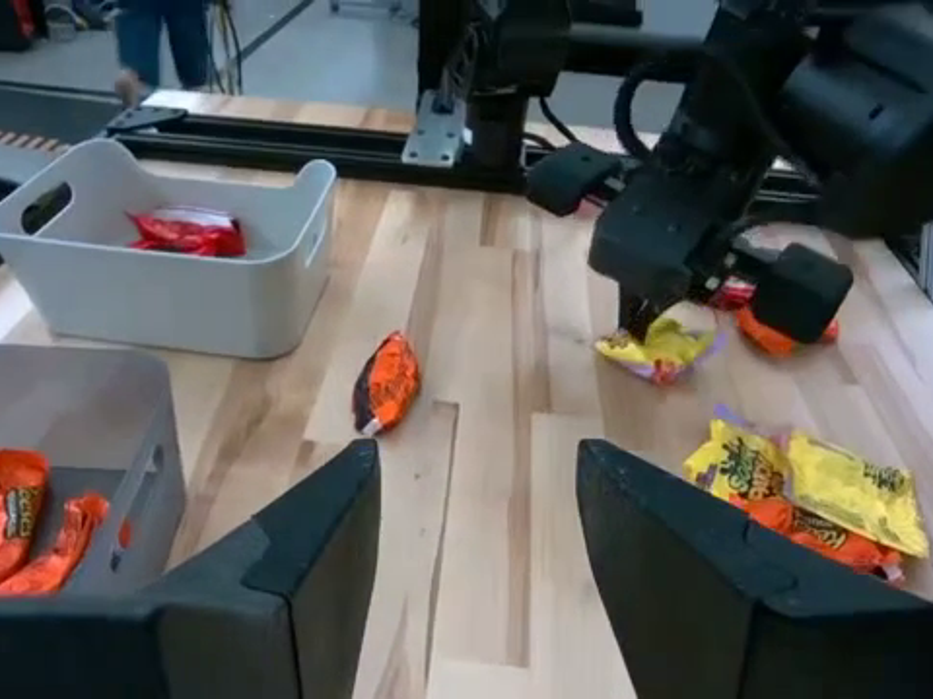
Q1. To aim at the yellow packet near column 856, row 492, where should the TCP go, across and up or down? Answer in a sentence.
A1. In the plane normal to the approach direction, the tool must move to align with the yellow packet near column 856, row 492 by 222 mm right and 128 mm down.

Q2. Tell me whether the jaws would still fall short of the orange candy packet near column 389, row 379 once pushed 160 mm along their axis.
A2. Yep

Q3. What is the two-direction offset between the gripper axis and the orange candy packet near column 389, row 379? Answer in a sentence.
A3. The in-plane displacement from the gripper axis to the orange candy packet near column 389, row 379 amounts to 31 mm left and 86 mm down.

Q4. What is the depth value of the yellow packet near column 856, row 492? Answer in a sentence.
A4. The yellow packet near column 856, row 492 appears at a camera distance of 336 mm.

